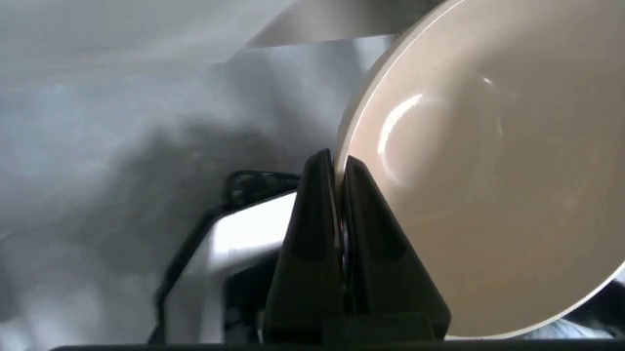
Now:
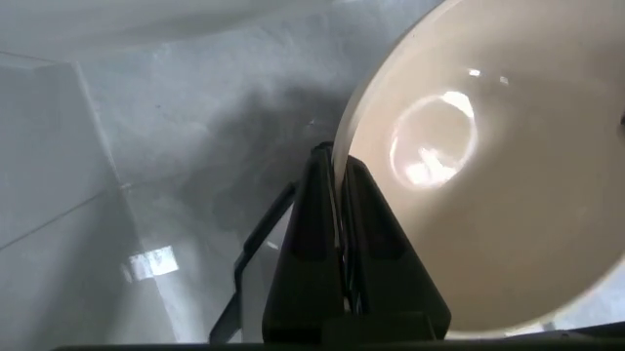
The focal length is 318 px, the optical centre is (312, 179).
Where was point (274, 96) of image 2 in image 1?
[180, 132]
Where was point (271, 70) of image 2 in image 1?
[175, 109]
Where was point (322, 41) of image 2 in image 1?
[222, 84]
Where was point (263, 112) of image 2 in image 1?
[168, 148]
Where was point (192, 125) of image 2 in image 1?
[91, 163]
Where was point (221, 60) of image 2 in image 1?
[122, 100]
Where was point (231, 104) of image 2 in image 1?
[134, 142]
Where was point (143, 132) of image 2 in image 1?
[28, 173]
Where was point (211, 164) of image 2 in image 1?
[113, 202]
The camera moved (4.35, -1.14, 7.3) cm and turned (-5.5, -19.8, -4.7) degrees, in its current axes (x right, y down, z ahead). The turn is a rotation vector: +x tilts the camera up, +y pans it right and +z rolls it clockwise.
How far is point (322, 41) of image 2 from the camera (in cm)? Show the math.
In image 1: (222, 84)
Lens distortion: small
With the camera's turn undone = (222, 84) rotated by (5.5, 19.8, 4.7) degrees = (342, 51)
Parallax in x = 342 − 322 = 20 px
Pixels from centre = 342 − 312 = 30 px
Depth = (focal length × move right − pixels from centre × move ahead) / parallax = (318 × 4.35 − 30 × 7.3) / 20 = (1383.3 − 219) / 20 = 1164.3 / 20 = 58.2 cm
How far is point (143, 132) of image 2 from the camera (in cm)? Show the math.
In image 1: (28, 173)
Lens distortion: too large to triangulate
Depth ≈ 58.5 cm
